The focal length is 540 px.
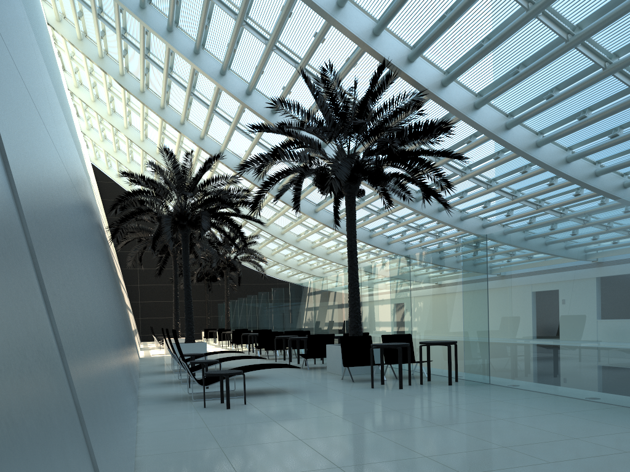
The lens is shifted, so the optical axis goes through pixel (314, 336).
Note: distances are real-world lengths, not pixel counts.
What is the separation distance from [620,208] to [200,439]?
587 centimetres

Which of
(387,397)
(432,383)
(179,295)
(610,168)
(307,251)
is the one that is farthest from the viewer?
(179,295)

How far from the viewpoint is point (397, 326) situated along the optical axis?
1207 centimetres

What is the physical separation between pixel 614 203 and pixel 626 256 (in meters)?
0.72

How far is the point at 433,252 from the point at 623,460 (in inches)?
287

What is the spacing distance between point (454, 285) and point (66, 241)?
309 inches

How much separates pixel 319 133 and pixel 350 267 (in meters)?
3.34

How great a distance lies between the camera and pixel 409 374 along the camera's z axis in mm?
9662

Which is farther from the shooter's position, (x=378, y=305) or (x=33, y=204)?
(x=378, y=305)

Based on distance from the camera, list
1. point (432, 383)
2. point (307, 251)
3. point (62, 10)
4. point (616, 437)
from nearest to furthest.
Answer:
point (616, 437) < point (432, 383) < point (62, 10) < point (307, 251)

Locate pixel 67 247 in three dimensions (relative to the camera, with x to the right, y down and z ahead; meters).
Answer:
(-1.89, -0.68, 4.10)

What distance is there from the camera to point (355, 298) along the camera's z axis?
1225 cm

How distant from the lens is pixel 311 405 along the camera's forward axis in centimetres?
772

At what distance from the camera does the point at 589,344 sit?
7.35 m

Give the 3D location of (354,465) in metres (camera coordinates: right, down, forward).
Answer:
(0.33, 1.09, 4.52)

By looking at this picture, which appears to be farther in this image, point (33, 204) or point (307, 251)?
point (307, 251)

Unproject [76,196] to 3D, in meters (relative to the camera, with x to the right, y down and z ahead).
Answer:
(-3.28, -1.92, 7.38)

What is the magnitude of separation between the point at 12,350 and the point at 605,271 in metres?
7.24

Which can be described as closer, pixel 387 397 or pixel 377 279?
pixel 387 397

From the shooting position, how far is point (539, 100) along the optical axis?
39.7 ft

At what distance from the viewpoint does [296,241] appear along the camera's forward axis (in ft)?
99.1

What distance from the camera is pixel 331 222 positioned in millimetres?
24399

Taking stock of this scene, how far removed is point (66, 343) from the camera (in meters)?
2.68
